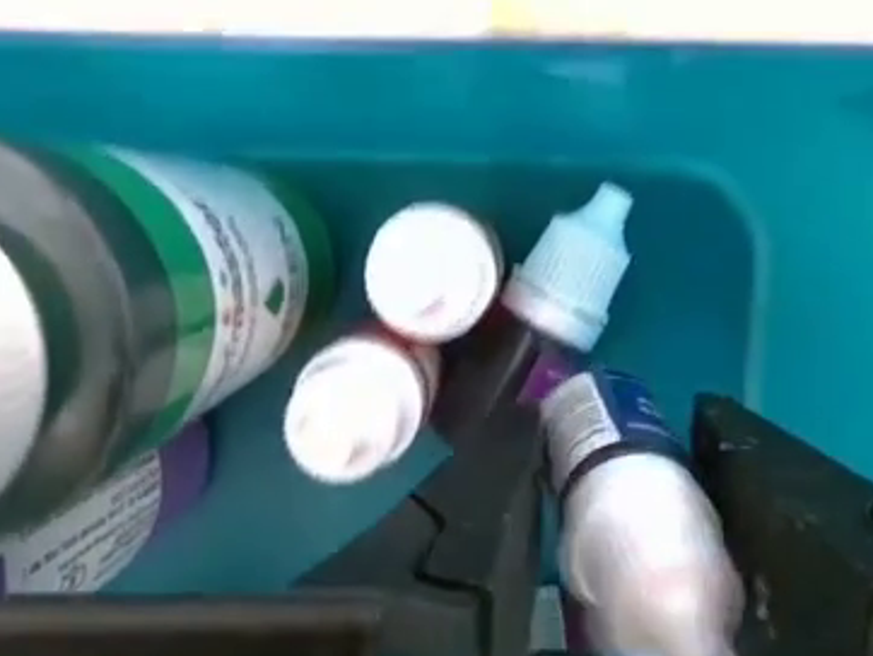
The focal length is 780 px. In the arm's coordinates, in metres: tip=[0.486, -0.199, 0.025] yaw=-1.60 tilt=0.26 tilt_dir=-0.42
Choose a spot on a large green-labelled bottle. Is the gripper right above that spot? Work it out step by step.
Large green-labelled bottle: pixel (47, 321)
Spot straight below the gripper: (609, 417)
Gap right in the picture: about -0.057 m
Gap up in the picture: about 0.020 m
Picture right, in the arm's axes = (cos(yaw), sin(yaw)) = (cos(-1.60), sin(-1.60)) = (-0.029, -1.000)
Picture up, in the arm's axes = (-sin(yaw), cos(yaw)) = (1.000, -0.029)
Move = gap right * picture right + gap up * picture up = -0.057 * (-0.029, -1.000) + 0.020 * (1.000, -0.029) = (0.022, 0.056) m
New position = tip + move = (0.486, -0.199) + (0.022, 0.056) = (0.508, -0.143) m
Length of the move = sqrt(0.022^2 + 0.056^2) = 0.060 m
Lined up (within 0.02 m)? 0.060 >= 0.02, so no
